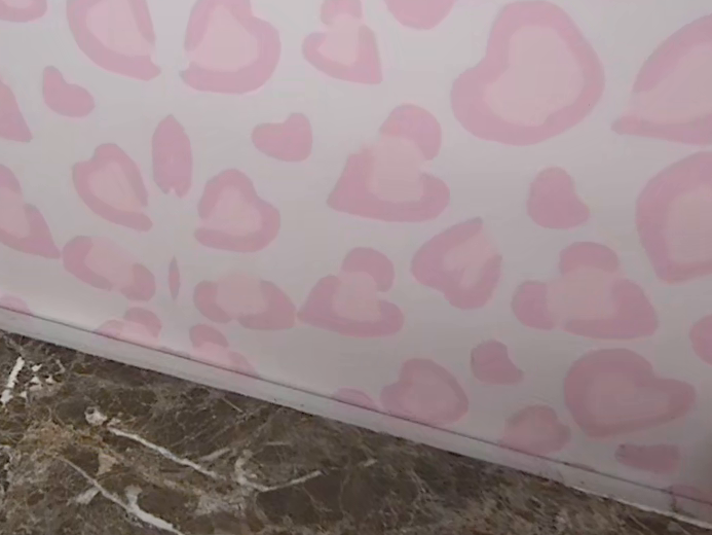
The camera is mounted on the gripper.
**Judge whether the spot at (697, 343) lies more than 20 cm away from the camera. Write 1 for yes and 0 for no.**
1

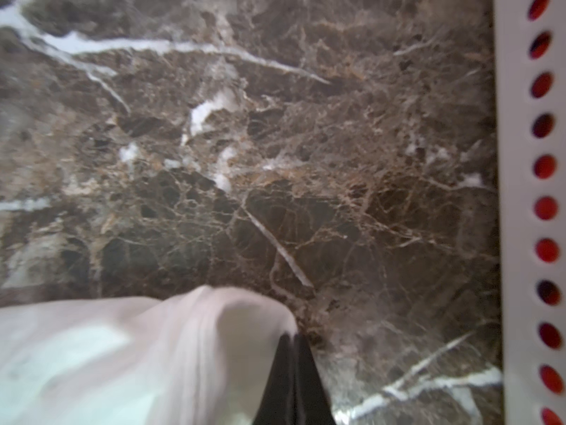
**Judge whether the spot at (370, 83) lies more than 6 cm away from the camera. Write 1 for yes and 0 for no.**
1

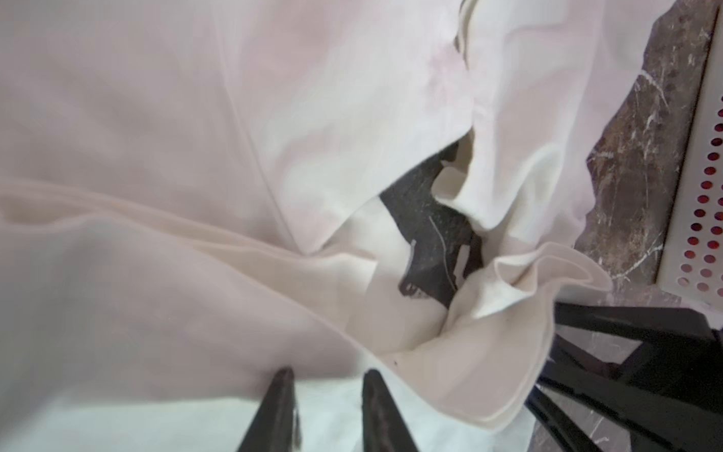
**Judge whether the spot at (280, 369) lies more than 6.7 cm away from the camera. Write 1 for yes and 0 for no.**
1

